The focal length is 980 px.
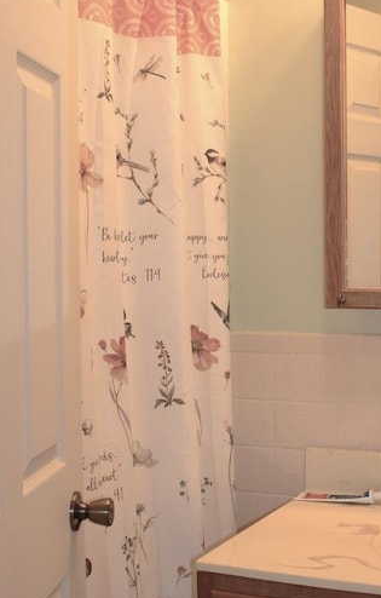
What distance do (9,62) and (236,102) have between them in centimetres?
114

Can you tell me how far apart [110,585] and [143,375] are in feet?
1.48

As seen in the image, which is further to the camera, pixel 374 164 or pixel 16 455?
pixel 374 164

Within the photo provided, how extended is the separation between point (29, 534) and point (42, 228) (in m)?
0.43

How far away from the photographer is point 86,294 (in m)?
1.93

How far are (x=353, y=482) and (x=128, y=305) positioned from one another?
2.19 ft

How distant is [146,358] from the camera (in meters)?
2.18

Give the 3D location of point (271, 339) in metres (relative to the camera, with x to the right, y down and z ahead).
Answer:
(0.20, 0.10, 2.35)

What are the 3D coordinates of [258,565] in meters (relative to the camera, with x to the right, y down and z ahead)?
(0.13, 0.50, 1.81)

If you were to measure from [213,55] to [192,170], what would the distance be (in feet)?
0.89

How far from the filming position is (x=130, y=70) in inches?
83.4

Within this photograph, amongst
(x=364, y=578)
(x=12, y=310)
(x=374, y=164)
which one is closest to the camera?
(x=12, y=310)

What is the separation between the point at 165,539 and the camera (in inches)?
87.4

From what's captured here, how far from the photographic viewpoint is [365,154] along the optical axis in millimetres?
2126

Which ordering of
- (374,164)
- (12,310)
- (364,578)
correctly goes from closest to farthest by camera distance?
1. (12,310)
2. (364,578)
3. (374,164)

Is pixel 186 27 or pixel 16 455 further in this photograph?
pixel 186 27

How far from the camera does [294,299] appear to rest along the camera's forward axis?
233 cm

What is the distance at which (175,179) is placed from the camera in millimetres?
2160

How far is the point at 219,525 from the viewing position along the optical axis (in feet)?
7.53

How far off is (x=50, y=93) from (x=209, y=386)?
3.23ft

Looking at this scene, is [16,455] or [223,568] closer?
[16,455]

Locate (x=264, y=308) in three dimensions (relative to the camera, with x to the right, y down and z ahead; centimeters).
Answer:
(18, 2, 236)

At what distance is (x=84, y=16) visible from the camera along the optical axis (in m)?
1.96
